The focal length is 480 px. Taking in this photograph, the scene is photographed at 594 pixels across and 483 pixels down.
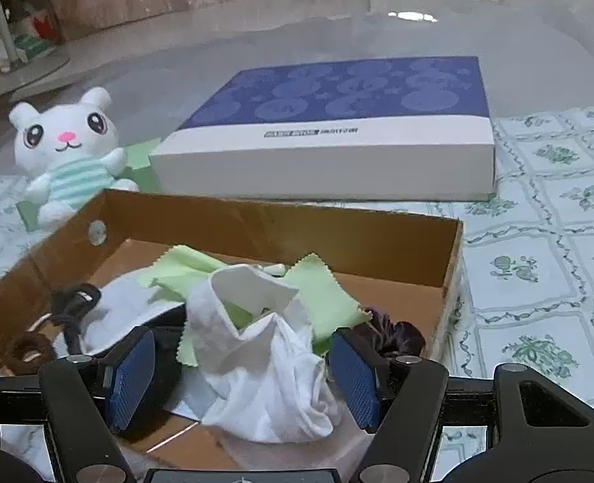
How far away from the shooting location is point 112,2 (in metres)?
1.868

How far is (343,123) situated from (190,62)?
0.660 m

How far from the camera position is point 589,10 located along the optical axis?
2.848 feet

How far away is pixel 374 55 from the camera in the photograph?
31.69 inches

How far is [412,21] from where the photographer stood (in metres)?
0.962

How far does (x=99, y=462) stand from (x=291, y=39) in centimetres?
104.7

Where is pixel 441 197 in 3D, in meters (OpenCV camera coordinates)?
(0.134, -0.039, 0.433)

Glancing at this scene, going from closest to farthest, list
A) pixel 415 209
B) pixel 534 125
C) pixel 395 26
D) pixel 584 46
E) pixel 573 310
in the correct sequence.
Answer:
pixel 573 310 < pixel 415 209 < pixel 534 125 < pixel 584 46 < pixel 395 26

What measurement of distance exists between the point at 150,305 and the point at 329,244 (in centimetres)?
14.2

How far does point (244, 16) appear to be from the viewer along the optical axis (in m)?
1.461

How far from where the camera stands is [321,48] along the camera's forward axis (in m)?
0.890

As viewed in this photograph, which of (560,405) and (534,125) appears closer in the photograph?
(560,405)

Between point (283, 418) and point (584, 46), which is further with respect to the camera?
point (584, 46)

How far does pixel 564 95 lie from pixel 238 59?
636 mm

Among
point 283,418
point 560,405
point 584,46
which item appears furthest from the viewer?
point 584,46

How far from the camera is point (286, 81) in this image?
621 mm

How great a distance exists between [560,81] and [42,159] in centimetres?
69.8

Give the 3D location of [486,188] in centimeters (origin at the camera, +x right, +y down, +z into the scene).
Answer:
(17.3, -4.6, 41.6)

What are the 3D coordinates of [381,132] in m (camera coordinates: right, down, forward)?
(0.080, -0.102, 0.444)

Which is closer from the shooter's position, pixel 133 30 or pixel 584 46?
pixel 584 46

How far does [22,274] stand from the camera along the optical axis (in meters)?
0.371

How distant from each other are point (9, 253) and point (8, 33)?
1.350 meters

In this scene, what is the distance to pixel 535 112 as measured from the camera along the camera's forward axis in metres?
0.543
